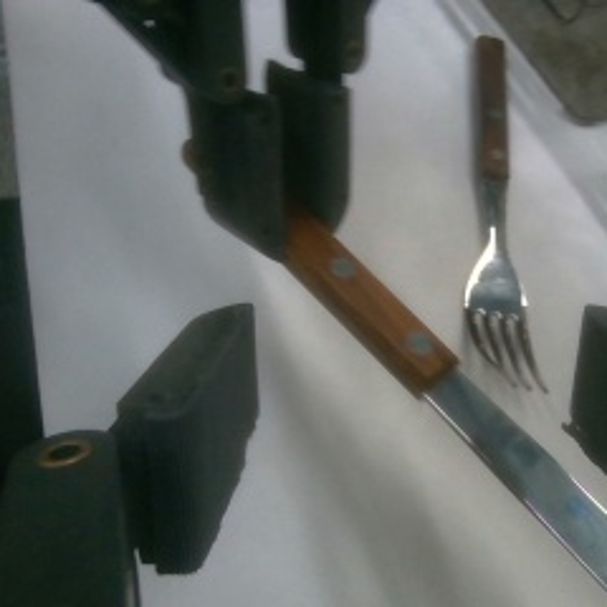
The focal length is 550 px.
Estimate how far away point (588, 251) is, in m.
0.232
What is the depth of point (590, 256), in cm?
23.0
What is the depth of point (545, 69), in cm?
27.8
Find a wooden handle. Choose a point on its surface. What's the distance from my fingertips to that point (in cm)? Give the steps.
Where the fingertips would meet: pixel (408, 346), depth ~ 11.2 cm
Wooden handle: pixel (327, 269), depth ~ 13.7 cm
Forward = object depth - fingertip depth = 13.7 - 11.2 = 2.5 cm
Right of the fingertips ~ -1.8 cm
Down from the fingertips ~ -1.7 cm
Total distance = sqrt(forward**2 + right**2 + down**2) = sqrt(2.5**2 + (-1.8)**2 + (-1.7)**2) = 3.5 cm
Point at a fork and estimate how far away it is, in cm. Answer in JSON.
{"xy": [494, 299], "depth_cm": 20.8}
